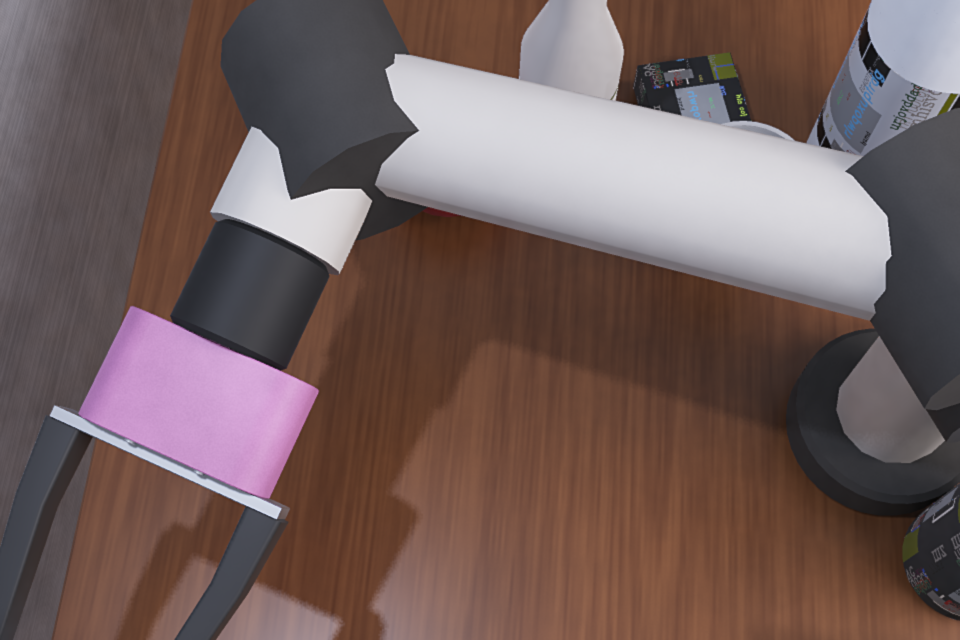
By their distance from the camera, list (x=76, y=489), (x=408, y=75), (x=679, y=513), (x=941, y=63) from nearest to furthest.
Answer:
1. (x=408, y=75)
2. (x=941, y=63)
3. (x=679, y=513)
4. (x=76, y=489)

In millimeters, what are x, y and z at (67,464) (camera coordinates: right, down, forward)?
(-185, 65, 556)

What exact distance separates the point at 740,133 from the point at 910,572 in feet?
1.11

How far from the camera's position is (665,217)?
1.683ft

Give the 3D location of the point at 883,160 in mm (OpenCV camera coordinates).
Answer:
(159, -63, 488)

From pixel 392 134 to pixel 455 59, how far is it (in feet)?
1.22

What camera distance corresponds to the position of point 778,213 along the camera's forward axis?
0.50 metres

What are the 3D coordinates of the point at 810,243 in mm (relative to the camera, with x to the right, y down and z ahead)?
(132, -31, 495)

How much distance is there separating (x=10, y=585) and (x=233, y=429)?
120 millimetres

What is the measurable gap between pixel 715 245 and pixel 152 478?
41.1 cm

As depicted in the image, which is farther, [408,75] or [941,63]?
[941,63]

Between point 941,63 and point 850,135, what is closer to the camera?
point 941,63

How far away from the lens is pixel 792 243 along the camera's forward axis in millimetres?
498

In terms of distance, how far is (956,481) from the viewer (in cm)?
73.0

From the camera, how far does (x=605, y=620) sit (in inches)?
28.70

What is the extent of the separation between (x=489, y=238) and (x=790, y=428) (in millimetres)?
231

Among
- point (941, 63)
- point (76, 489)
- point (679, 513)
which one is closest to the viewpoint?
point (941, 63)

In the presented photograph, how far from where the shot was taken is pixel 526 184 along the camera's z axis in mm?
530

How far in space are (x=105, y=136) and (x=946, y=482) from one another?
33.68 inches

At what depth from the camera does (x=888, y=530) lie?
0.75 meters

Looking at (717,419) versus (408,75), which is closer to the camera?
(408,75)

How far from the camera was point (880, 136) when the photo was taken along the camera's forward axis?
74.9 centimetres

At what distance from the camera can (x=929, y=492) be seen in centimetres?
72.6
